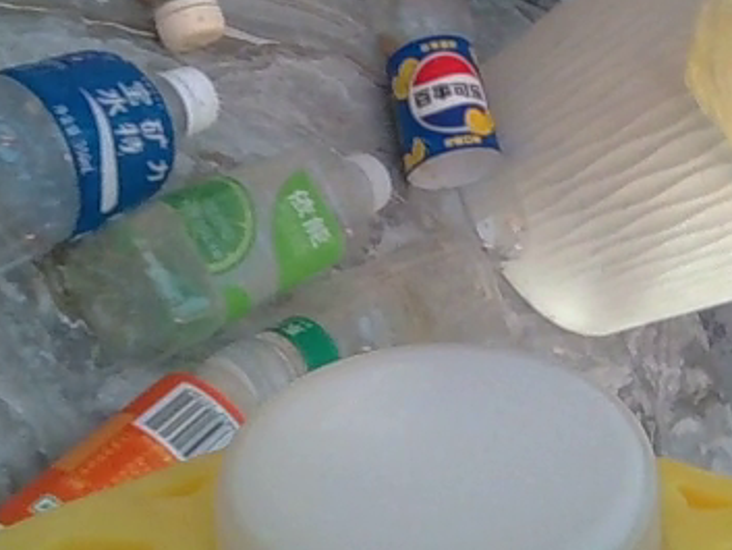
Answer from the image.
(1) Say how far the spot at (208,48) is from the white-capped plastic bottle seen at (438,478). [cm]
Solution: 39.3 cm
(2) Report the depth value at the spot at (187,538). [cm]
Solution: 7.5 cm
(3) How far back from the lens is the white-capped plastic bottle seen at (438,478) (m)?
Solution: 0.072 m
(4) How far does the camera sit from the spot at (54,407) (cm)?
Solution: 32.0 cm
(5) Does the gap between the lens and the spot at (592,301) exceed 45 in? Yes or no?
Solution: no
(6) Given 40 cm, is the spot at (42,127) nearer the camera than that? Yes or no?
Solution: yes
